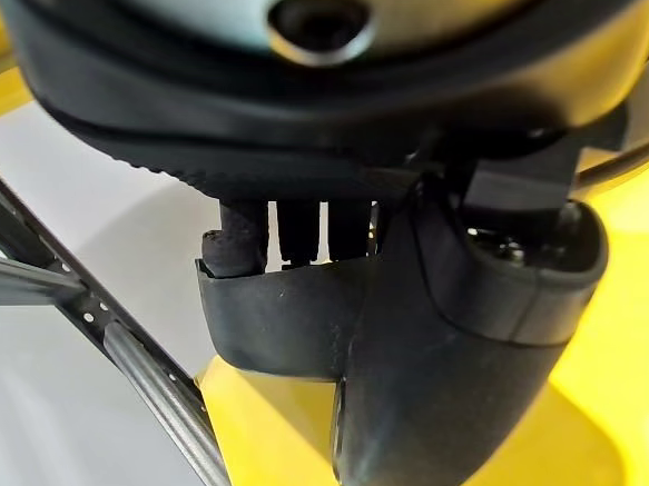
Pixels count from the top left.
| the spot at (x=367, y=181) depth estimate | 2.7 inches |
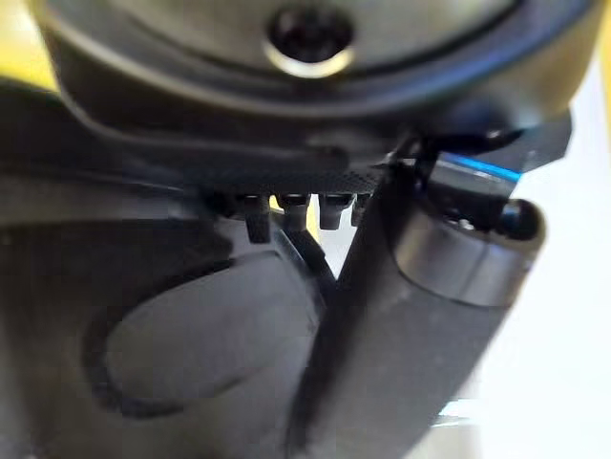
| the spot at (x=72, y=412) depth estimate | 3.3 inches |
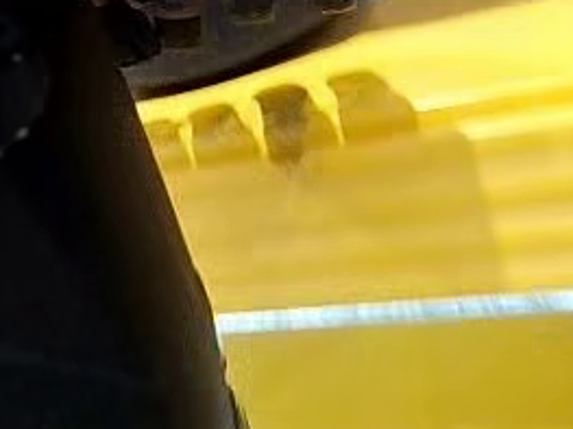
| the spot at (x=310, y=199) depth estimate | 6.7 inches |
